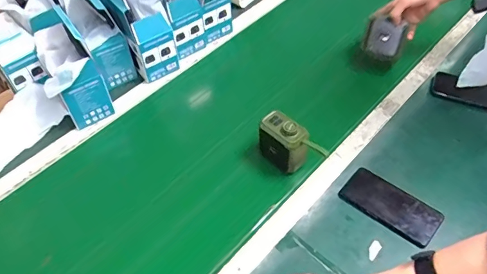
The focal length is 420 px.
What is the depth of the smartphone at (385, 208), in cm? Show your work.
Edges: (348, 179), (435, 233)
True span across the view ≈ 17.5 cm
Span in pixels = √((435 − 348)² + (233 − 179)²) = 102 px
Depth = focal length × true span ÷ span in pixels = 420 × 17.5 ÷ 102 = 72.1 cm
